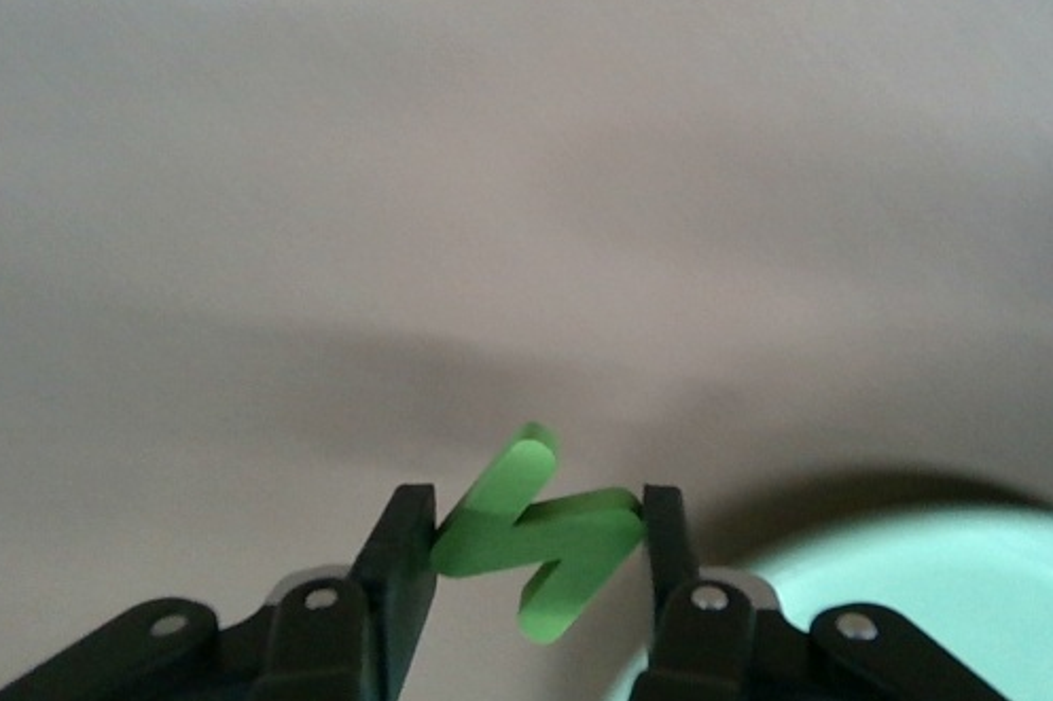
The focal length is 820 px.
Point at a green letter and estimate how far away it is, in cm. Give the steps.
Position in the image: (537, 534)
Edge pixels: (470, 485), (603, 584)
Span in the image = √((603 − 470)² + (584 − 485)²) = 166 px
Real span ≈ 3.1 cm
Depth = focal length × real span ÷ span in the image = 820 × 3.1 ÷ 166 = 15.3 cm
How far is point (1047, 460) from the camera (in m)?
0.219
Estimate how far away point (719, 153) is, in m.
0.200
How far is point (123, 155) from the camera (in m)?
0.201
